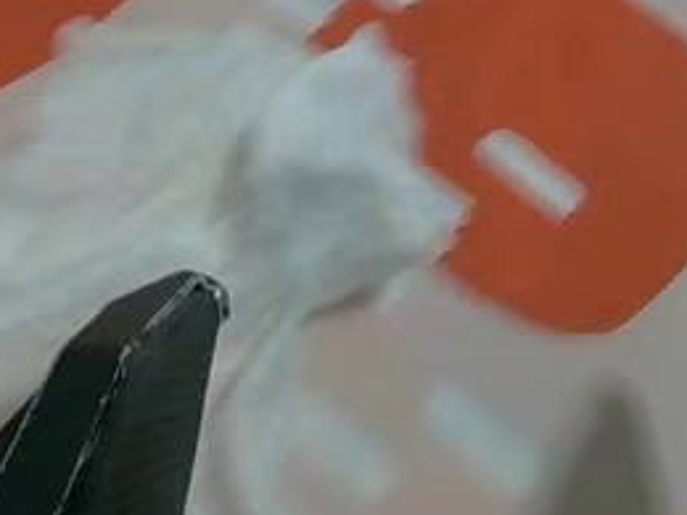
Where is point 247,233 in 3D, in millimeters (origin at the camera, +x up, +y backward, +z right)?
(4, -151, -13)

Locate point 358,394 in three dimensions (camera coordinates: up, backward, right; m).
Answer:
(-0.018, -0.145, 0.002)

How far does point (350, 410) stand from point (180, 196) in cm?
3.8

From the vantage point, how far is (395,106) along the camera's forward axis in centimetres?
16.5

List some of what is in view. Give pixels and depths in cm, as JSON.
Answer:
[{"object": "crumpled white tissue", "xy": [199, 202], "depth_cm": 15.2}]

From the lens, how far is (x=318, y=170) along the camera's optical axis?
0.516ft

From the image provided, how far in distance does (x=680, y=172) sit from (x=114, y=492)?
0.382ft

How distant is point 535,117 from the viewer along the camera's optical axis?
170mm

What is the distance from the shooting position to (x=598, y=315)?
0.156 m

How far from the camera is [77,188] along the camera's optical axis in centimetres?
15.2

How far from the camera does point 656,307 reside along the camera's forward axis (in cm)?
15.9

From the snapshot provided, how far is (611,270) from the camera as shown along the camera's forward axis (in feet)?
0.524

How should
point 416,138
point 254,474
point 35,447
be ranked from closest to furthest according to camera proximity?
point 35,447, point 254,474, point 416,138

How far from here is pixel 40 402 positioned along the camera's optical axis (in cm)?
8.4

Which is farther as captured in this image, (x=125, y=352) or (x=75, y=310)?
(x=75, y=310)

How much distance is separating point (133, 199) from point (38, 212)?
0.012 m

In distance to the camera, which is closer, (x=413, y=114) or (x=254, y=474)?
(x=254, y=474)
